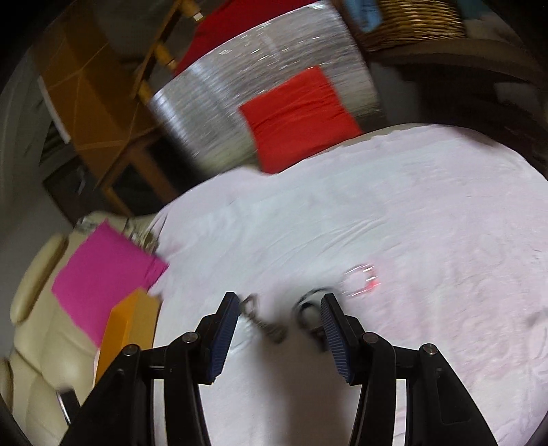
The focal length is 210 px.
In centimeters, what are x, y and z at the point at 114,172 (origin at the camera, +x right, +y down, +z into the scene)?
(-84.2, -36.1, 80.5)

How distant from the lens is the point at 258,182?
63.7 centimetres

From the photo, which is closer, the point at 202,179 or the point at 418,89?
the point at 418,89

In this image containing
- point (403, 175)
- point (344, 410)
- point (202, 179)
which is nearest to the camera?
point (344, 410)

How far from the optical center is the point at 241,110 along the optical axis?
807 millimetres

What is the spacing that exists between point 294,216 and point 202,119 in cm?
81.5

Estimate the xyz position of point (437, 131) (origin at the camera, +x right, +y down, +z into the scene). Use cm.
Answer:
(42.0, -28.9, 37.4)

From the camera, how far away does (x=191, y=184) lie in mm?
1045

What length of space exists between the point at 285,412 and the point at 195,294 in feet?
0.977

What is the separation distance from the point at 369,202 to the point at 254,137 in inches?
25.44

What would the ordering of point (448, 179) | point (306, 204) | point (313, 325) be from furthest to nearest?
point (306, 204)
point (448, 179)
point (313, 325)

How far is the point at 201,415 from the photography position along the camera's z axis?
43 millimetres

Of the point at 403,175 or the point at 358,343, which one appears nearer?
the point at 358,343

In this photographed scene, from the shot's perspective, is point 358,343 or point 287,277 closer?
point 358,343

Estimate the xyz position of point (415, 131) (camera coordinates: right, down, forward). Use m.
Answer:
(0.378, -0.302, 0.425)

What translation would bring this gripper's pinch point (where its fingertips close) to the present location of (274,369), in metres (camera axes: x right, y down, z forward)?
(-0.005, 0.113, 0.086)

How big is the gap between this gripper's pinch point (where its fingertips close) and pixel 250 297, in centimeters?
20.0

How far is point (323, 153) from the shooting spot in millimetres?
634

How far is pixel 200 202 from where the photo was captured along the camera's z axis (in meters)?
0.664

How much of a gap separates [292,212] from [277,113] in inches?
21.85

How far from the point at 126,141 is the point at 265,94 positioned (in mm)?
681

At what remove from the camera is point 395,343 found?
0.553ft

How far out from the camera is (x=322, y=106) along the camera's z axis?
0.670 meters

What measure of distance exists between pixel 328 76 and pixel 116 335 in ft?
3.979

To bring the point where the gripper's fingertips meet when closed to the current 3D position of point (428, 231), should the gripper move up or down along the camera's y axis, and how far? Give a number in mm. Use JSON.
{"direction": "up", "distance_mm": 51}

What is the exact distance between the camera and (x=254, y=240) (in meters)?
0.423

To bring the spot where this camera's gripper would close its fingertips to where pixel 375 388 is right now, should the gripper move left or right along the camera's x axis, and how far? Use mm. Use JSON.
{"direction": "right", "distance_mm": 30}
